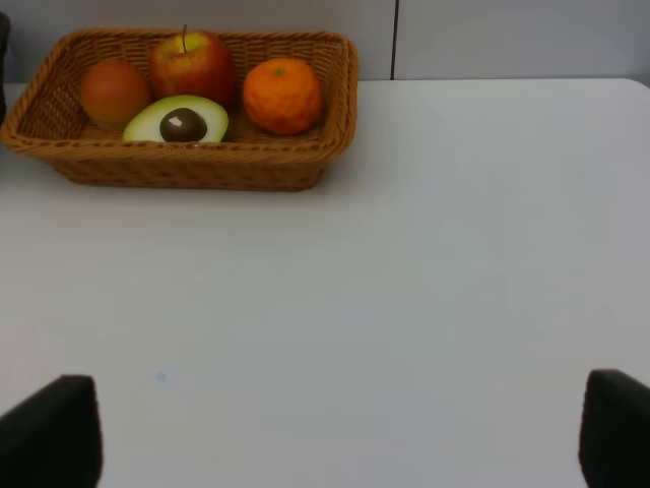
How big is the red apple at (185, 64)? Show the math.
Actual size ≈ 7.9 cm
Edges: (149, 59), (234, 71)
Size in the image = √((234 - 149)² + (71 - 59)²) = 86 px
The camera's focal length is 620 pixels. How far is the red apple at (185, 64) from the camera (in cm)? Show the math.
Distance from the camera = focal length · actual size / size in the image = 620 · 7.9 / 86 = 57.0 cm
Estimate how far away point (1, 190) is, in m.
0.562
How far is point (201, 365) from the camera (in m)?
0.443
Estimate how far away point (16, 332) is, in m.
0.460
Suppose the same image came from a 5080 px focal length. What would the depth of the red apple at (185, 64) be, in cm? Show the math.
Distance from the camera = focal length · actual size / size in the image = 5080 · 7.9 / 86 = 466.7 cm
